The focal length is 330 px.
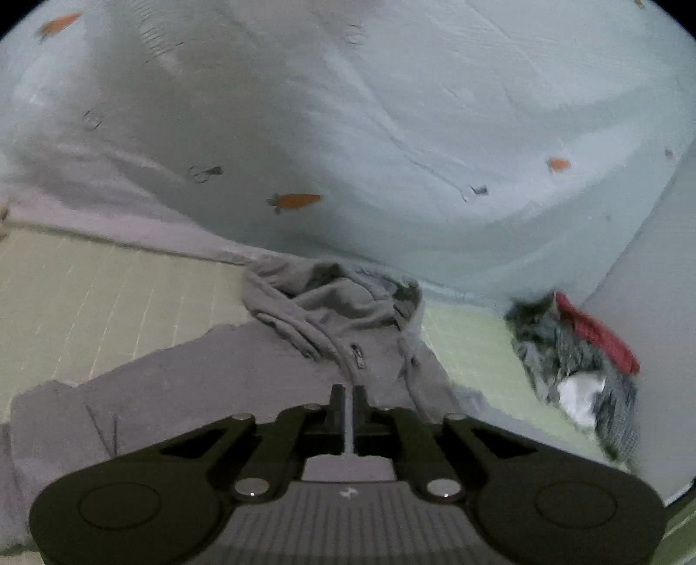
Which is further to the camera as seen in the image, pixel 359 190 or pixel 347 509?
pixel 359 190

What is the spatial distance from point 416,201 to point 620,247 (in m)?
0.43

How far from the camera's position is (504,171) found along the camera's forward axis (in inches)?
15.16

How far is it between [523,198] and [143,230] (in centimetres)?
50.7

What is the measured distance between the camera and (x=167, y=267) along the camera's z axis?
288mm

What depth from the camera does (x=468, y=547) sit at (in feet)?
0.14

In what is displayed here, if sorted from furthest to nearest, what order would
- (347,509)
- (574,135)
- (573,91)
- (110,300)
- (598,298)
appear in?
1. (598,298)
2. (574,135)
3. (573,91)
4. (110,300)
5. (347,509)

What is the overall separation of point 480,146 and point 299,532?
451 mm

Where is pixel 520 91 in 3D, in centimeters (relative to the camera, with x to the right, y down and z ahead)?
(22.8, -29.5, 30.4)

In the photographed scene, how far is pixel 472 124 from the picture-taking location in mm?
342

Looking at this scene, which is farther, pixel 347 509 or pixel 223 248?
pixel 223 248

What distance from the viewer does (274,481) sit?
6.1 centimetres

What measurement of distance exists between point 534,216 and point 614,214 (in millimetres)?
183

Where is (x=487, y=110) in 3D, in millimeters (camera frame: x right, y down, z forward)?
(181, -265, 328)

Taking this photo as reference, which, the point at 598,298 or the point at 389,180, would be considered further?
the point at 598,298

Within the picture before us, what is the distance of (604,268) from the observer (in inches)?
19.40

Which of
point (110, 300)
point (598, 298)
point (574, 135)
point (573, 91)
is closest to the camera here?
point (110, 300)

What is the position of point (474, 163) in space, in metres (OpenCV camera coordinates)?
(0.172, -0.206, 0.379)

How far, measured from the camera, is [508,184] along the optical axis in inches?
15.60

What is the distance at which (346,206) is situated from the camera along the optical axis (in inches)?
15.70

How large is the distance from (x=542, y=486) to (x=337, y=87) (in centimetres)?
38.3

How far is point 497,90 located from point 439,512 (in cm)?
44.7

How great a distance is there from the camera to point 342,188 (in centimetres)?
38.1
